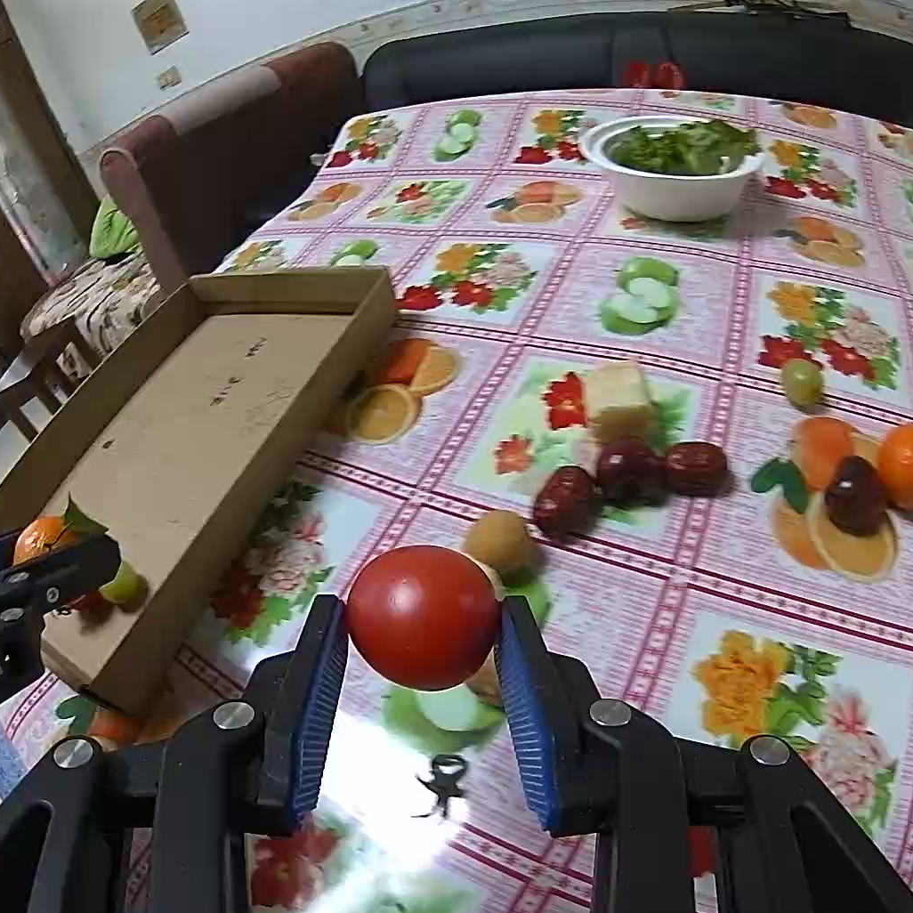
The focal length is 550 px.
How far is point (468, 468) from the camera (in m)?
0.260
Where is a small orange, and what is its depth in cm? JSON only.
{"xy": [820, 438], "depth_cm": 21.0}
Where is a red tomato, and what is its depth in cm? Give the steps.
Location: (424, 614)
Edges: (345, 618), (499, 618)
Size in pixels = 499 − 345 = 154 px
Physical size ≈ 3.3 cm
Depth = focal length × physical size ÷ size in pixels = 550 × 3.3 ÷ 154 = 11.8 cm
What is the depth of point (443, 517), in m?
0.244
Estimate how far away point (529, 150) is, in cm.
47.6
